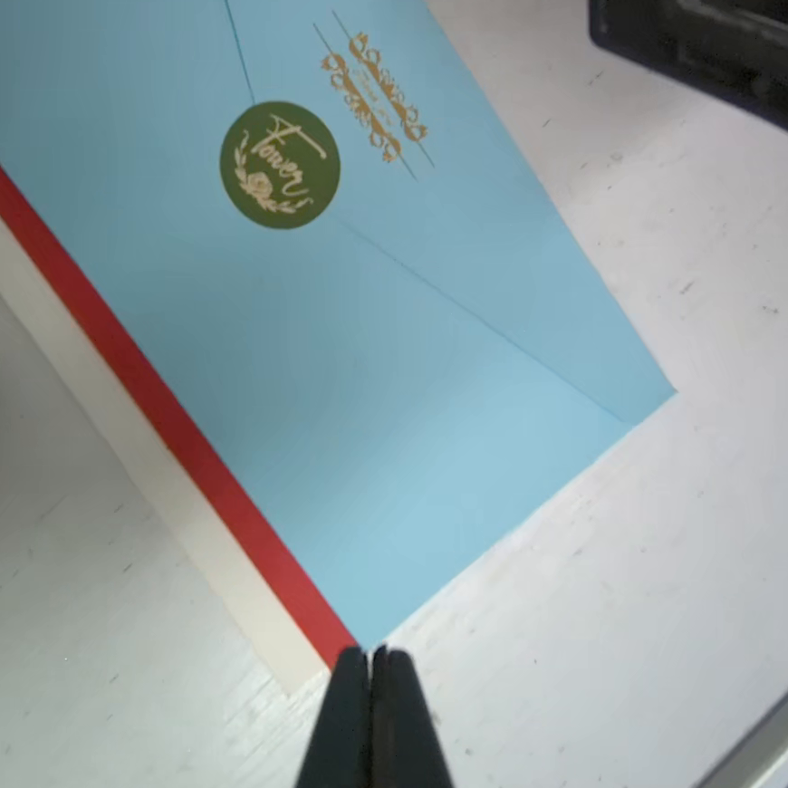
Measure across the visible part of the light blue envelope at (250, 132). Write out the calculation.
True size: about 11.1 cm
Opposite edges: (77, 264), (423, 3)
Size in pixels = sqrt((423 - 77)^2 + (264 - 3)^2) = 433 px
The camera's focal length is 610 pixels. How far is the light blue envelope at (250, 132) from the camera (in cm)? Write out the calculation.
Distance from the camera = focal length * true size / size in pixels = 610 * 11.1 / 433 = 15.6 cm
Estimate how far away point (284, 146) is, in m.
0.160
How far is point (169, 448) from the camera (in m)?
0.160
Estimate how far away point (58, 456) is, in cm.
15.6
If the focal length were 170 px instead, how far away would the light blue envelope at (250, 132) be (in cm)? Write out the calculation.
Distance from the camera = focal length * true size / size in pixels = 170 * 11.1 / 433 = 4.4 cm
